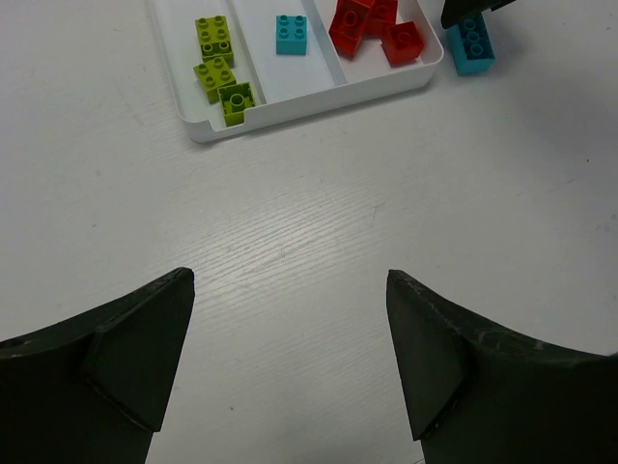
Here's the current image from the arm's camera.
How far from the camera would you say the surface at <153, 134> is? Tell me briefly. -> Depth: 0.369 m.
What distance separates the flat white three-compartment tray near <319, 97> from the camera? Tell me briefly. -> The flat white three-compartment tray near <319, 97> sits about 0.358 m away.
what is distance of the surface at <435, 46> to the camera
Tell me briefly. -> The camera is 0.378 m from the surface at <435, 46>.
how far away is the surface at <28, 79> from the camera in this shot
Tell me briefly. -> Close to 0.377 m.
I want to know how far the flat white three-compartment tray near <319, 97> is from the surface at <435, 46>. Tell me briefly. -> The distance is about 0.133 m.
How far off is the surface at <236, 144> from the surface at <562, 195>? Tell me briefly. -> 0.329 m or so.
